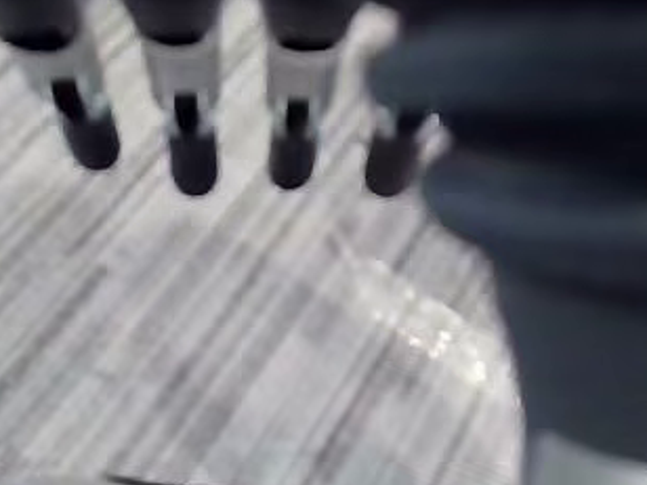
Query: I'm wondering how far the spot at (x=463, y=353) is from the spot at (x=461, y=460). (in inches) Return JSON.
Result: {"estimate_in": 4.2}
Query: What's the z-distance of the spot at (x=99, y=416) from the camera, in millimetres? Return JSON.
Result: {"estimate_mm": 501}
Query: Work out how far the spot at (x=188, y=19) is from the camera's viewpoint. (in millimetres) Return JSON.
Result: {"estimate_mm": 114}
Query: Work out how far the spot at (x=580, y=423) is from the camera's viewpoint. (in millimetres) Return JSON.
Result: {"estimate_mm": 66}
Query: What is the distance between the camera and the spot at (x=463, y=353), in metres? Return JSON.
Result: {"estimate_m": 0.640}
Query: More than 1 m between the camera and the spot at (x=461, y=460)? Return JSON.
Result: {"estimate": false}
